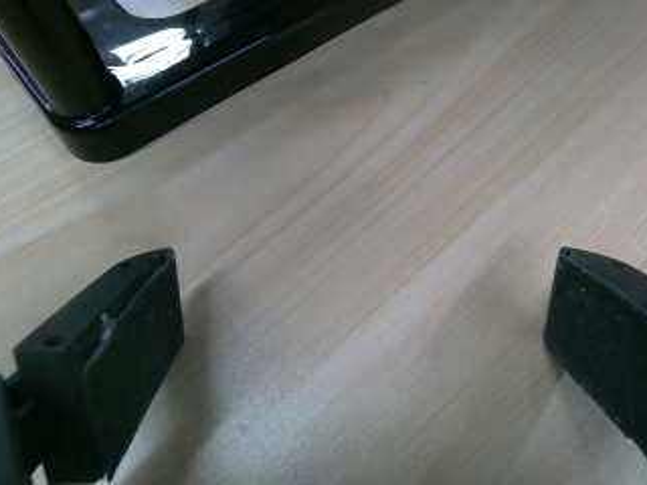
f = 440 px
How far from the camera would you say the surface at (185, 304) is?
~105 millimetres
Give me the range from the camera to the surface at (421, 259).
~111 millimetres
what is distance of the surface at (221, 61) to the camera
~127 millimetres
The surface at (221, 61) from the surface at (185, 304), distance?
~71 millimetres
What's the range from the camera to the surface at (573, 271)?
~81 millimetres
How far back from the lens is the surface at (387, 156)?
~126 millimetres
